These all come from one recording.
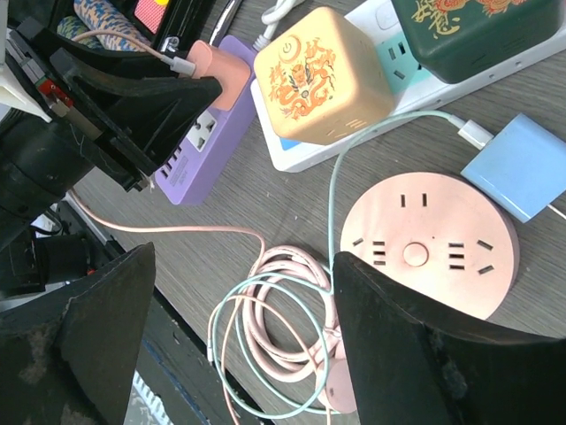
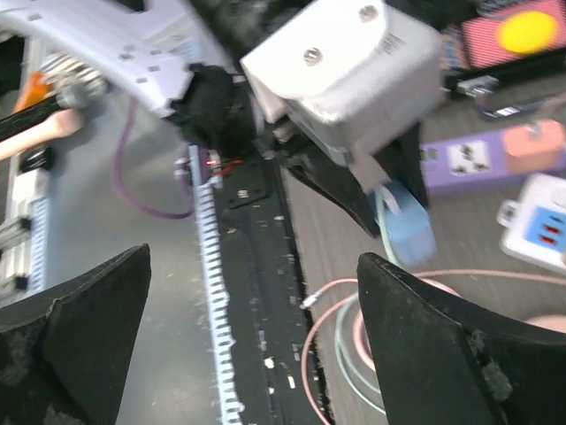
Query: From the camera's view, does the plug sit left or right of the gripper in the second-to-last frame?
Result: right
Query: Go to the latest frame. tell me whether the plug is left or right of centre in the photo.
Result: right
